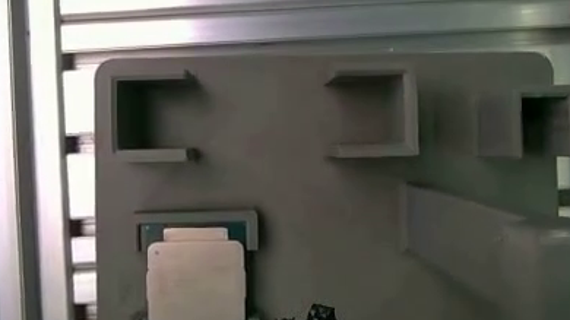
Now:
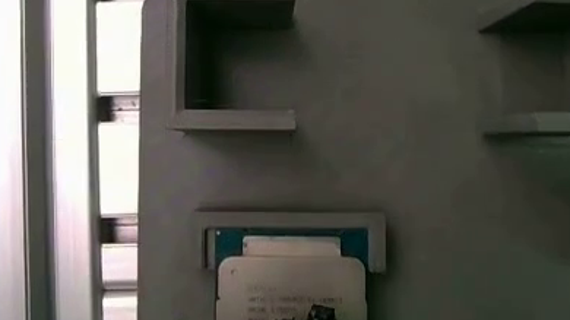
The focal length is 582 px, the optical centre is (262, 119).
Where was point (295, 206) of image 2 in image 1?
[202, 208]
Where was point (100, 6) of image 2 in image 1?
[65, 74]
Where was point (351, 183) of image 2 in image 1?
[240, 191]
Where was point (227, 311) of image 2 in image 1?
[154, 279]
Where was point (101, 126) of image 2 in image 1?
[69, 157]
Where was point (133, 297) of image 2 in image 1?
[93, 273]
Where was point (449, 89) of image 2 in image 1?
[305, 126]
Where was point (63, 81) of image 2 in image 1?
[42, 126]
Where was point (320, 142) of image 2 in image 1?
[218, 164]
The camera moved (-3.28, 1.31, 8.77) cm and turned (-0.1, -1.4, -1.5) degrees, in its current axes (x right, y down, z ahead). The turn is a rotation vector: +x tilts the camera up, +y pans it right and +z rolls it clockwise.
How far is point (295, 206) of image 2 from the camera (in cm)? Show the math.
Match in image 1: (202, 208)
Lens distortion: small
With the camera's turn undone = (202, 208) rotated by (0.1, 1.4, 1.5) degrees = (214, 205)
Disparity in x = 214 - 295 = -81 px
Pixels from centre = 214 - 262 = -48 px
Depth = (focal length · move right - pixels from centre · move ahead) / disparity = (582 · (-3.28) - (-48) · 8.77) / (-81) = (-1908.96 - (-420.96)) / (-81) = -1488 / (-81) = 18.4 cm
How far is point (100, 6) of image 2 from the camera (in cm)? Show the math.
Match in image 1: (65, 74)
Lens distortion: small
With the camera's turn undone = (65, 74) rotated by (0.1, 1.4, 1.5) degrees = (82, 68)
Disparity in y = 68 - 6 = 62 px
Pixels from centre = 68 - 119 = -51 px
Depth = (focal length · move down - pixels from centre · move ahead) / disparity = (582 · 1.31 - (-51) · 8.77) / 62 = (762.42 - (-447.27)) / 62 = 1209.69 / 62 = 19.5 cm
